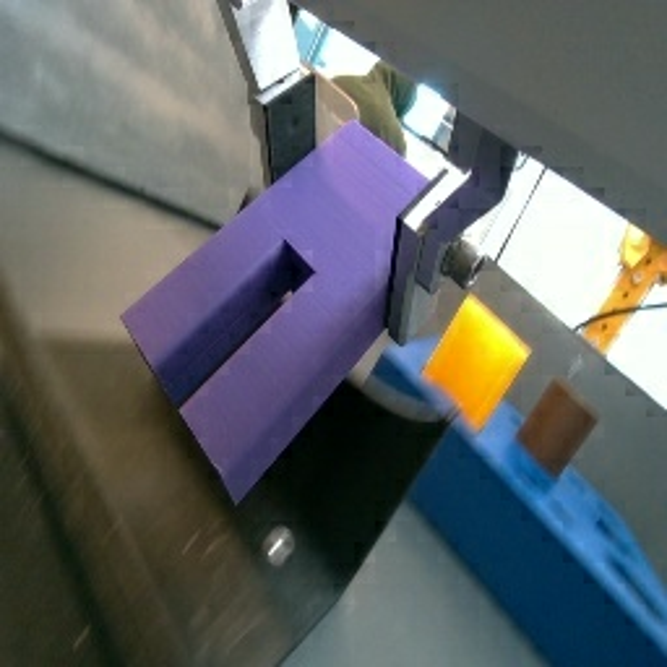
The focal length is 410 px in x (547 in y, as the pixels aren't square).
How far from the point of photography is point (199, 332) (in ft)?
0.575

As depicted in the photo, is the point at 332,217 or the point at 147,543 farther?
the point at 332,217

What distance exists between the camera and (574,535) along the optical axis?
0.784 feet

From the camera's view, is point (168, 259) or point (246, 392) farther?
point (168, 259)

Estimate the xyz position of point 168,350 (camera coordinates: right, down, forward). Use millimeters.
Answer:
(-66, 5, 169)

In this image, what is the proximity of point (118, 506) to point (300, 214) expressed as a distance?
0.397 feet

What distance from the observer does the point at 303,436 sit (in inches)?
6.62

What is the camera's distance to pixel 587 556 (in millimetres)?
227

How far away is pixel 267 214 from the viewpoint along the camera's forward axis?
0.197 metres

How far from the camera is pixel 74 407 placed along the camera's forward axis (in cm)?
13.7

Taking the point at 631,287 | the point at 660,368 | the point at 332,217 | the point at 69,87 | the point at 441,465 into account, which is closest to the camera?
the point at 332,217

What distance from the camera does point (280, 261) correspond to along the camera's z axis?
0.632ft

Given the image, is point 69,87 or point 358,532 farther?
point 69,87

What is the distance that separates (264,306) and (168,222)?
0.567 ft

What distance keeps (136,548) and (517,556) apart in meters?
0.211

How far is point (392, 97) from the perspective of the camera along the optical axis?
1.724 metres

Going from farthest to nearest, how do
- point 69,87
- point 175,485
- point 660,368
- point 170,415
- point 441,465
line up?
point 660,368
point 69,87
point 441,465
point 170,415
point 175,485

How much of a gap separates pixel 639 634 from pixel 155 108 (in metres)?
0.425

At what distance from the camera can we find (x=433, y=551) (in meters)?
0.239

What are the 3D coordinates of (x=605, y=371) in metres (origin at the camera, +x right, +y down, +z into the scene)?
(0.342, 0.035, 0.492)

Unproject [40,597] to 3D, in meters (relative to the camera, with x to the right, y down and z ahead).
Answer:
(-0.070, 0.049, 0.099)

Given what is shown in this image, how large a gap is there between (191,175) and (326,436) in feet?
0.904

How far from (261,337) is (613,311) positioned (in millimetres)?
544
